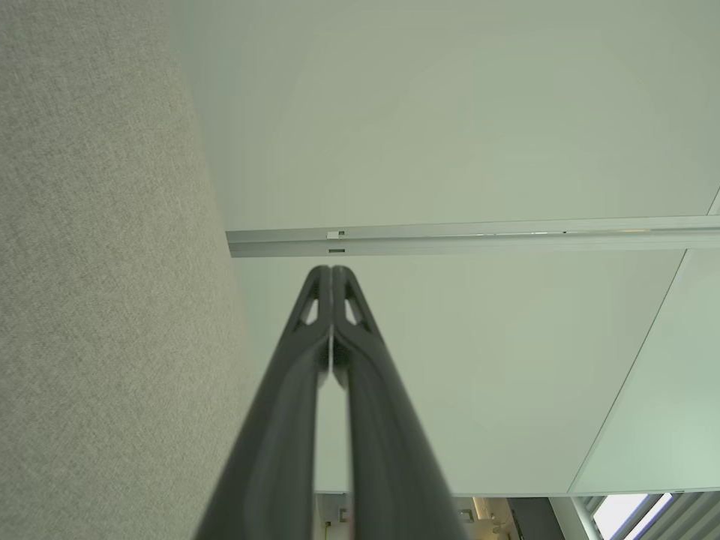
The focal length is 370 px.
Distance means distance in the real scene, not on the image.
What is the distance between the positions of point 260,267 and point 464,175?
46.6 centimetres

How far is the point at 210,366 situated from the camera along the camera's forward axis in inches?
13.48

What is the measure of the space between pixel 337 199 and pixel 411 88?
0.773 feet

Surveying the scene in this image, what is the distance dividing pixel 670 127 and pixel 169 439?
87.0cm

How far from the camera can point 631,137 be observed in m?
0.668

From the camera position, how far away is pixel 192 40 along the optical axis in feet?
1.809

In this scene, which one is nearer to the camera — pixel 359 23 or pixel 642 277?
pixel 359 23

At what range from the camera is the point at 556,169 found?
2.287 ft

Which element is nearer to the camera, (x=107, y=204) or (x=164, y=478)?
(x=107, y=204)

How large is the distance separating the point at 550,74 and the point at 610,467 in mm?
1168

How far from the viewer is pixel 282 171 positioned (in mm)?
681

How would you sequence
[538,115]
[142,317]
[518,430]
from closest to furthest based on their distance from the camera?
[142,317]
[538,115]
[518,430]

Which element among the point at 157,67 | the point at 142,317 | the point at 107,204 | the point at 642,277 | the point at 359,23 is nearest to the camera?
the point at 107,204

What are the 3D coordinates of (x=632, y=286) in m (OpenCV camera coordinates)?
(0.581, 0.034, 0.837)

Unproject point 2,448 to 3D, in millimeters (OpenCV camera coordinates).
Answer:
(-150, 77, 131)

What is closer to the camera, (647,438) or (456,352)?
(456,352)

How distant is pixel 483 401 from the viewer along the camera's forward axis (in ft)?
3.369

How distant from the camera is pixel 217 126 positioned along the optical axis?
0.628 meters

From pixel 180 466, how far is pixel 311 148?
0.546 meters

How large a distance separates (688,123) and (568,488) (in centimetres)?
112.7

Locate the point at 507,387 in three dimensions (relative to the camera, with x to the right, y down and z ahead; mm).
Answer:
(379, 304, 998)

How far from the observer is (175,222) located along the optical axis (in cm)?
27.5

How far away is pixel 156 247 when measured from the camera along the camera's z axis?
24.7 centimetres
